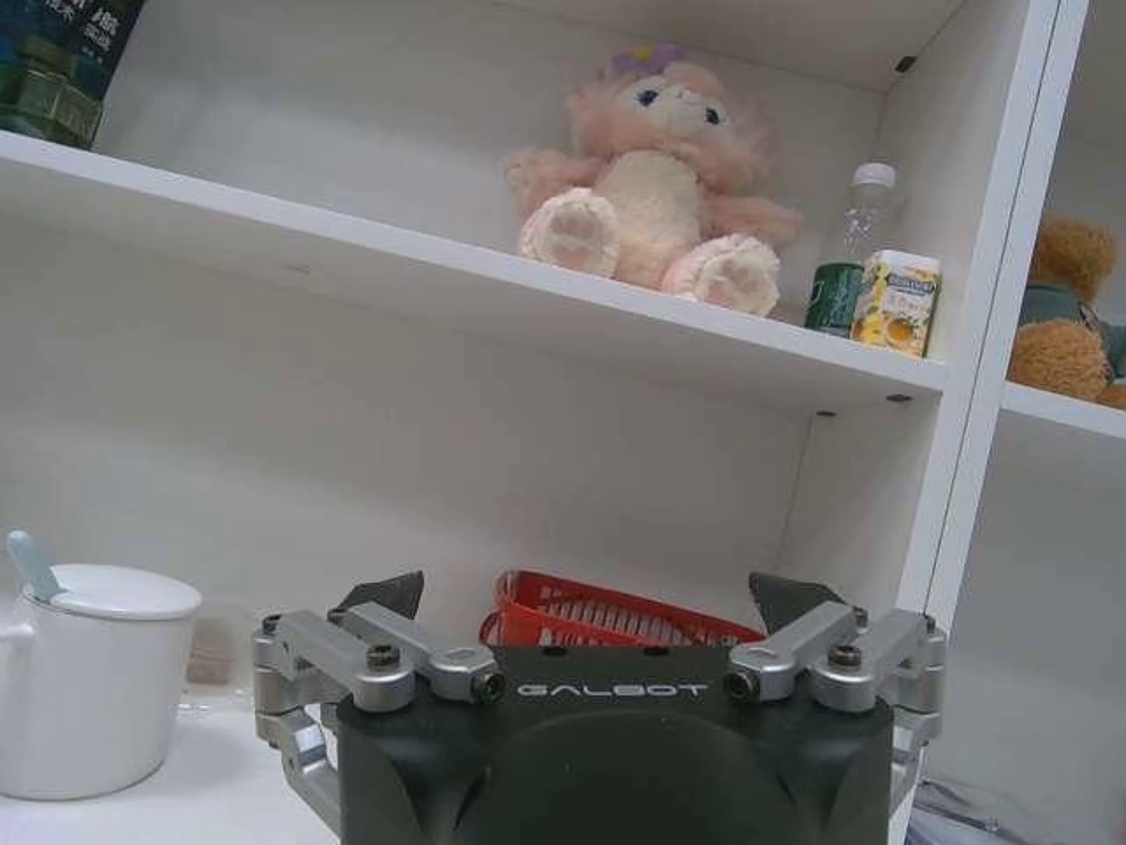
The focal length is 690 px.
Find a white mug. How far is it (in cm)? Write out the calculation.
Location: (80, 680)
Endpoints: (100, 567), (100, 793)
Span in pixels = 793 − 567 = 226 px
True span ≈ 11.6 cm
Depth = focal length × true span / span in pixels = 690 × 11.6 / 226 = 35.4 cm
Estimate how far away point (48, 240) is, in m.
0.696
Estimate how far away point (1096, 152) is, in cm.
69.2
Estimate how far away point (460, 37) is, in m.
0.704
